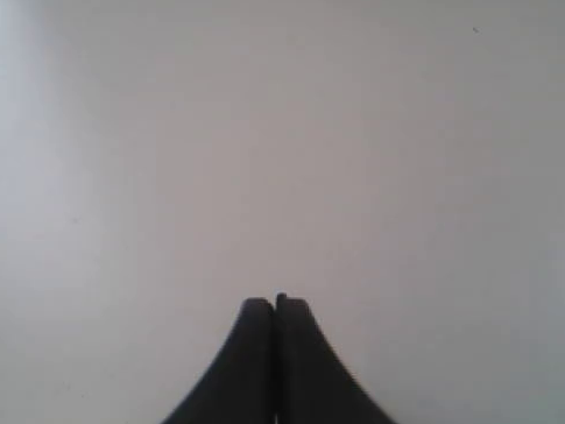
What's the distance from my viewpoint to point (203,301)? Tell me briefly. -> Looks like 9.7 inches.
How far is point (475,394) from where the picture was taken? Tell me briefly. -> Estimated at 8.7 inches.
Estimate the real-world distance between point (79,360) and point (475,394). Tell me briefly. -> Just about 6.0 inches.
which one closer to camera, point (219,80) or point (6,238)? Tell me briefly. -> Point (6,238) is in front.
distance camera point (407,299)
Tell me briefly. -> 9.7 inches, roughly.
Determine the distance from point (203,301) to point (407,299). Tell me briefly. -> roughly 3.4 inches
